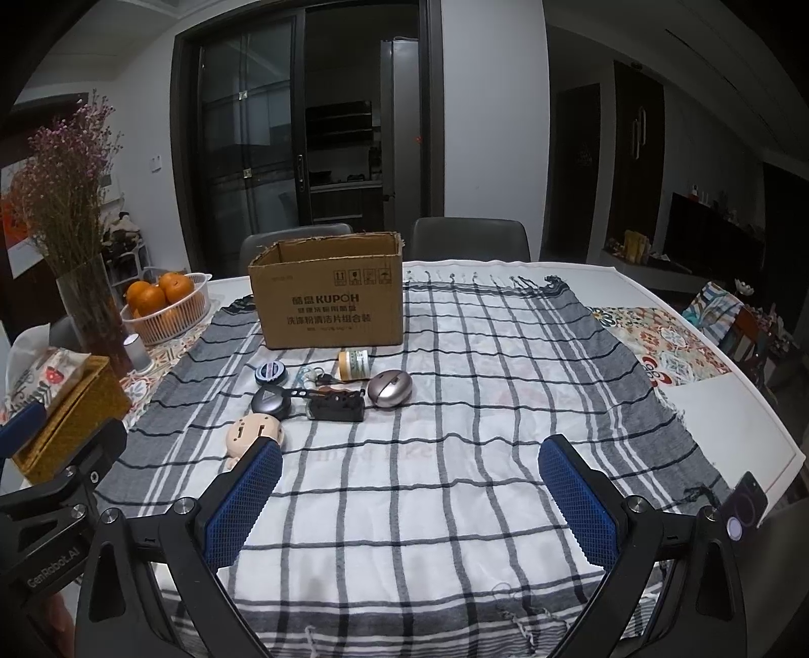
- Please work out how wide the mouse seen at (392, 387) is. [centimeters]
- Maybe 5.5 cm.
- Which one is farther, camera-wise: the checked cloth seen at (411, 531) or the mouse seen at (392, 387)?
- The mouse, it's more distant.
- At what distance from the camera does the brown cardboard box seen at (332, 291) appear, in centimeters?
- Close to 43.3 cm.
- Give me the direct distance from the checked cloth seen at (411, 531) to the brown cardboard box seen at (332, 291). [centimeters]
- Somewhere around 32.8 cm.
